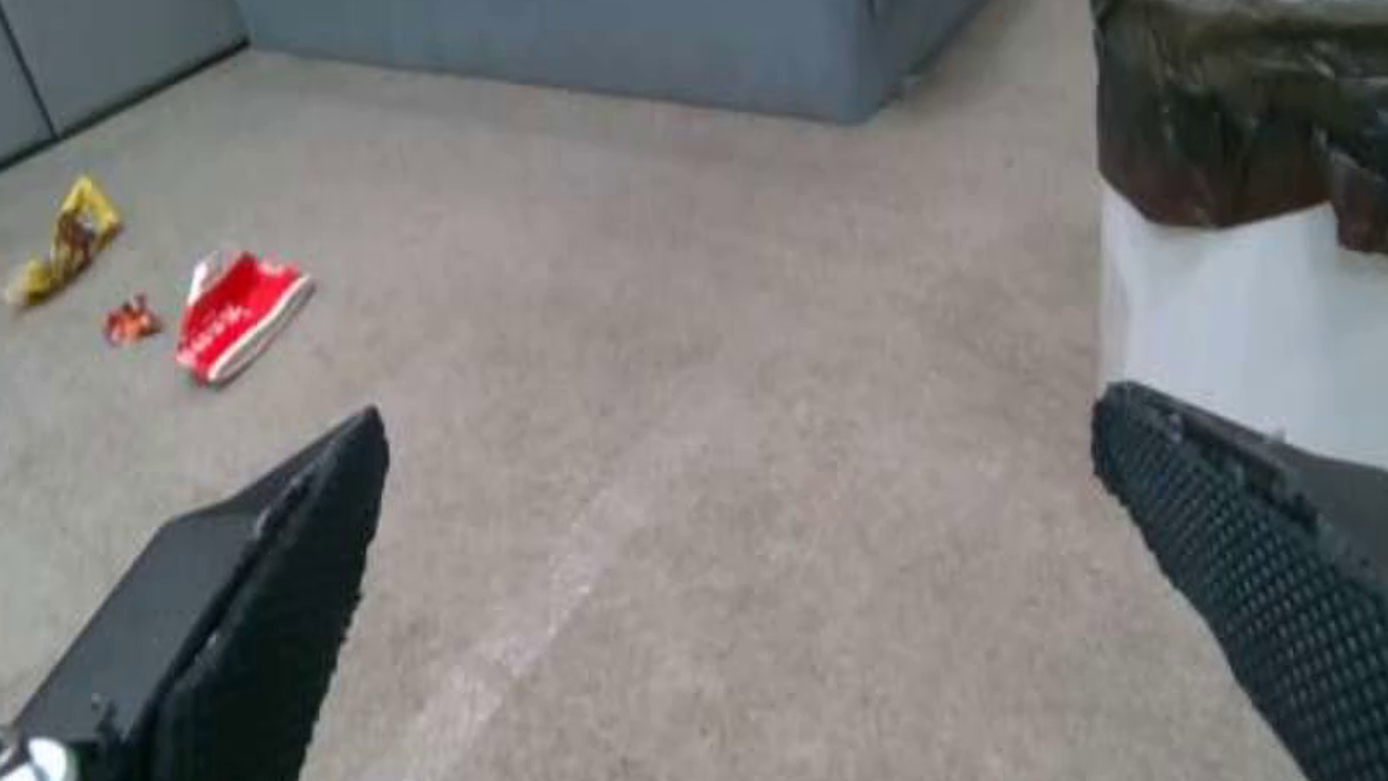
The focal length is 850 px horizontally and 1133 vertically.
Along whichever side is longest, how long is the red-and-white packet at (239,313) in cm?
14.7 centimetres
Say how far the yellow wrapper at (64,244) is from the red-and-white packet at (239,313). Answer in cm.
42.9 centimetres
